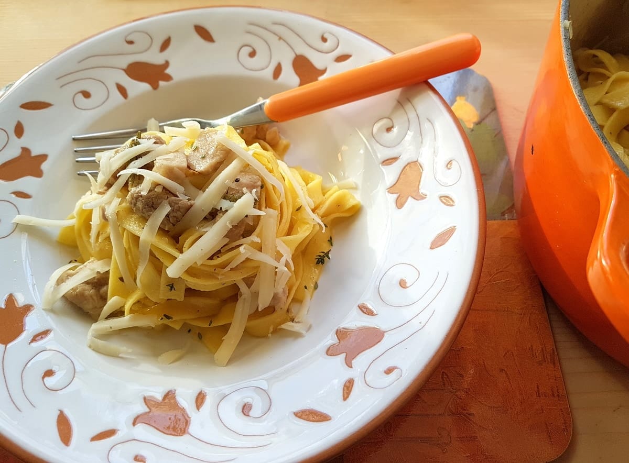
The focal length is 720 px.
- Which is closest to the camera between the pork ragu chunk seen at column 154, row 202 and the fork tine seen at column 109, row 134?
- The pork ragu chunk.
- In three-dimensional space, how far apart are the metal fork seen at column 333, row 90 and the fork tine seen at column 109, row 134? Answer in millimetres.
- Approx. 117mm.
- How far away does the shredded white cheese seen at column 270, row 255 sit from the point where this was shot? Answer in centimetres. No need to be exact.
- Approx. 33cm.
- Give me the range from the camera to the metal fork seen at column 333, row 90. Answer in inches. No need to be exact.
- Approx. 14in.
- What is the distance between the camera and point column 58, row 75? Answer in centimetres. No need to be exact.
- Approx. 37cm.
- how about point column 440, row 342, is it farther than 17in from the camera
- No.
